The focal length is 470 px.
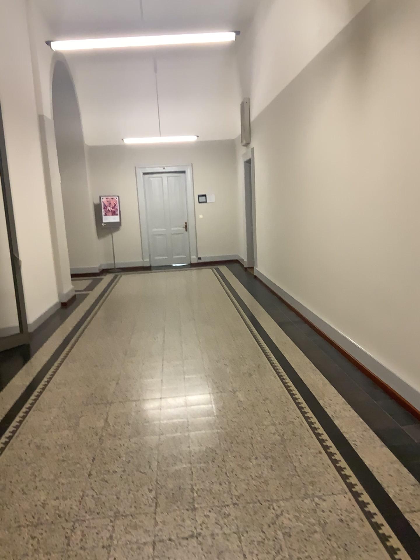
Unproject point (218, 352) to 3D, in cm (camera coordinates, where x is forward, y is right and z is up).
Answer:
(477, 10, -80)

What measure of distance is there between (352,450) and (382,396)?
84cm

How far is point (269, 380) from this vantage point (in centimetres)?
398

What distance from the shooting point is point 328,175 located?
474 centimetres

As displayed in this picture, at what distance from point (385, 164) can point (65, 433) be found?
3023 millimetres

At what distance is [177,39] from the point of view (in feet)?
12.7

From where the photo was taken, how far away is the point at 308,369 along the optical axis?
13.6 feet

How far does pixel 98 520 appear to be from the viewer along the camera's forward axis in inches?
91.5

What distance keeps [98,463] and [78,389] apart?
48.8 inches

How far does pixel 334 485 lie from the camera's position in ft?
8.19

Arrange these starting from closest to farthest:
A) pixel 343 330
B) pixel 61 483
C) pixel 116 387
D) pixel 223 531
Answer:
pixel 223 531
pixel 61 483
pixel 116 387
pixel 343 330

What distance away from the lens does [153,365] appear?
447 centimetres

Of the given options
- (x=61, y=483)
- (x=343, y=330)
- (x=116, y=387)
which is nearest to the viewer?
(x=61, y=483)

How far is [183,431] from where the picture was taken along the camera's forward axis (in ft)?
10.4

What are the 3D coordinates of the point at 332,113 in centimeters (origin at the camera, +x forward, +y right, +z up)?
(451, 120, 155)

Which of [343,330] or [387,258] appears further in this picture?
[343,330]

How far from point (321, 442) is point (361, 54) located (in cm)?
301

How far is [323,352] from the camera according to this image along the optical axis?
4.64 meters

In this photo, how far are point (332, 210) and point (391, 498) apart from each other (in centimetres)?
295

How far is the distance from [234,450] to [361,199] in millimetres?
2318

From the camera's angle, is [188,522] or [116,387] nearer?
[188,522]

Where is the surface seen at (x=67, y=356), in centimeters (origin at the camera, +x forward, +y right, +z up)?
(477, -145, -85)
